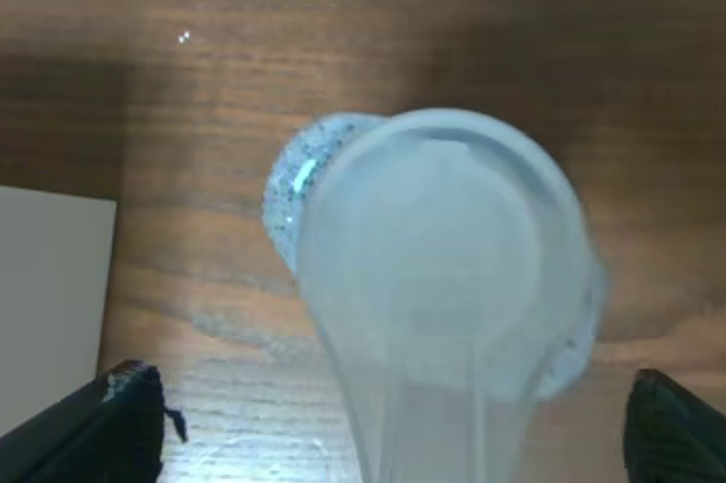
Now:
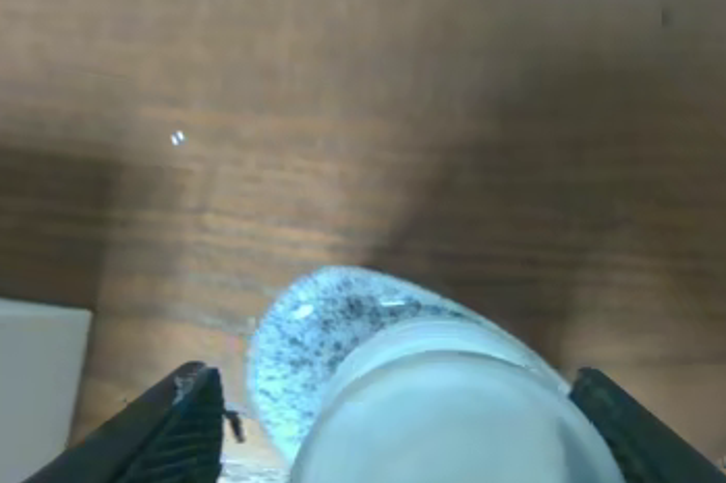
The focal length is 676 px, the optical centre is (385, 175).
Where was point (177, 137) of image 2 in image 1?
[184, 37]
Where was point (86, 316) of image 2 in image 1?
[111, 206]
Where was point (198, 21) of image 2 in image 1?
out of view
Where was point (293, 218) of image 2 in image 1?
[298, 108]
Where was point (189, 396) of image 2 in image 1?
on the gripper
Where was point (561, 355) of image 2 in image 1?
hidden
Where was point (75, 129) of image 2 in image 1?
[87, 34]
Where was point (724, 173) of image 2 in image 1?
[710, 46]
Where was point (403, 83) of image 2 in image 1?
out of view
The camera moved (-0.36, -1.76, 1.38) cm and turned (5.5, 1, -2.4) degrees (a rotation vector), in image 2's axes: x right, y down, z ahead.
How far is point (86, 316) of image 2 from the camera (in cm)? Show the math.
In image 1: (111, 206)
Lens distortion: small
Without the rotation = (111, 206) rotated by (-5.5, -1, 2.4) degrees = (92, 260)
Shift in y = 260 - 316 = -56 px
Pixels from centre = 260 - 175 = 85 px
Depth = (focal length * move down - pixels from centre * move ahead) / shift = (676 * (-1.76) - 85 * 1.38) / (-56) = (-1189.76 - 117.3) / (-56) = -1307.06 / (-56) = 23.3 cm
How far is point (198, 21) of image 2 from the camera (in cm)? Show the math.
In image 1: out of view, so can't triangulate
Depth ≈ 25.3 cm
